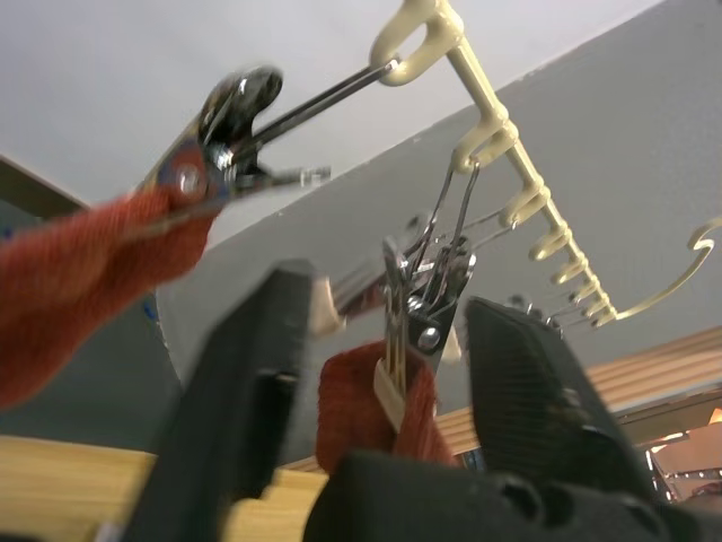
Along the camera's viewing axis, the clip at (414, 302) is 5.2 inches out.
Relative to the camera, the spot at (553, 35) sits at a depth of 32.0 inches.
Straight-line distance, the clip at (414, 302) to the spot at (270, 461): 2.9 inches.
